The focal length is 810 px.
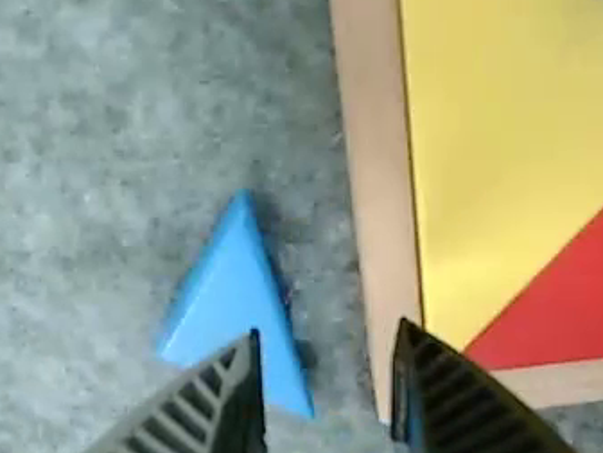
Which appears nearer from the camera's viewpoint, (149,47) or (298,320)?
(149,47)

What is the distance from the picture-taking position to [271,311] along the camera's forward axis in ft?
0.48

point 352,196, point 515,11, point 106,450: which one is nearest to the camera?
point 106,450

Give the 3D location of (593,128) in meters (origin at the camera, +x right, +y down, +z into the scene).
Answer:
(0.048, -0.016, 0.132)

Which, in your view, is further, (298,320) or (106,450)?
(298,320)

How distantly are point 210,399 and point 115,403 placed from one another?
64 mm

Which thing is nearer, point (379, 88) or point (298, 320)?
point (379, 88)

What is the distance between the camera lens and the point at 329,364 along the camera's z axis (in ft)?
0.53

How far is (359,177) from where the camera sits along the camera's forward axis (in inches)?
5.53

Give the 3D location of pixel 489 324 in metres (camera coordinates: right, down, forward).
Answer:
(0.035, 0.018, 0.149)

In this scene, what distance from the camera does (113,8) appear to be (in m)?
0.13

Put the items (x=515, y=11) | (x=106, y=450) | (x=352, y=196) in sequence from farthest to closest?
1. (x=352, y=196)
2. (x=515, y=11)
3. (x=106, y=450)

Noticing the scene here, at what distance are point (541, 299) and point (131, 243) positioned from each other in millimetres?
76

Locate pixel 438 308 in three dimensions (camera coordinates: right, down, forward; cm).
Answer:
(2.5, 1.5, 14.8)

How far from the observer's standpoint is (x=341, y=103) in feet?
0.46

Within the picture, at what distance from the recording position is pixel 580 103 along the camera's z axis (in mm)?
130

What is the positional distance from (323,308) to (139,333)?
0.04m

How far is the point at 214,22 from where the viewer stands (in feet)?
0.44

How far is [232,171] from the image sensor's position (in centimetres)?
14.5

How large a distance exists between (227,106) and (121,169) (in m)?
0.02

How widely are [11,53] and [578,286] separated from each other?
10.5cm

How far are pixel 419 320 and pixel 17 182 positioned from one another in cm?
7.6

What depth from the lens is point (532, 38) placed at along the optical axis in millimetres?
127
